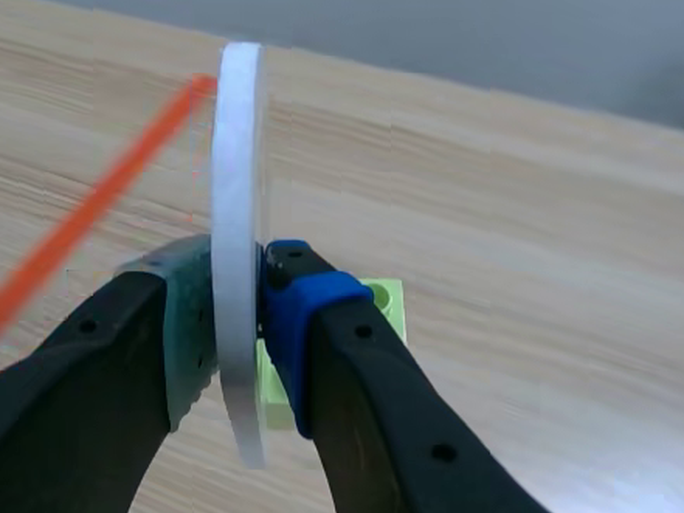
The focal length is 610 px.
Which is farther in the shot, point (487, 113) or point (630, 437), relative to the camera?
point (487, 113)

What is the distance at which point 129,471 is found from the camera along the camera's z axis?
9.2 cm

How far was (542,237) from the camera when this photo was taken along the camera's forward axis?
1.162 ft

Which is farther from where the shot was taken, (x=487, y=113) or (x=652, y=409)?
(x=487, y=113)

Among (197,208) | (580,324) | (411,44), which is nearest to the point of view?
(580,324)

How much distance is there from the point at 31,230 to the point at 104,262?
5.2 cm

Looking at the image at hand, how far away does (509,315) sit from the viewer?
31.5cm

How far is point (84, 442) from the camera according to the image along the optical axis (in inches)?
3.06

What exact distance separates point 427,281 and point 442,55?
895 millimetres

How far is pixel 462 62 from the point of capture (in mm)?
1154

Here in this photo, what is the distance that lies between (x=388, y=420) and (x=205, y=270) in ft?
0.184

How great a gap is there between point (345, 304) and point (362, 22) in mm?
1006

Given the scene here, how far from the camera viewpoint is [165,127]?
0.401m

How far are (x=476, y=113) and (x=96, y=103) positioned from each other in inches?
10.55

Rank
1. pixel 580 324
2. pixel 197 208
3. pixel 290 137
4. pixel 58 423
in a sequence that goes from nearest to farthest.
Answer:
pixel 58 423
pixel 580 324
pixel 197 208
pixel 290 137

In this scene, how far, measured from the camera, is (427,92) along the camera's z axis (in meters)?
0.448

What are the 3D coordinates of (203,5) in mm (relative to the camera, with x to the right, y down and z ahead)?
(-210, -383, 901)

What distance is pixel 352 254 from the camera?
33.5 centimetres

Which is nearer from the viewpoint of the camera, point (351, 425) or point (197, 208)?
point (351, 425)

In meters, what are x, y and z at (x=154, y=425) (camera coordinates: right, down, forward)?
(-0.032, 0.028, 0.101)

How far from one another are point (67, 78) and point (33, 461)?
0.431 metres

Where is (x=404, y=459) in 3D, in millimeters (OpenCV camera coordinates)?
(6, 21, 65)

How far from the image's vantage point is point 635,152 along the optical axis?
41.4 centimetres
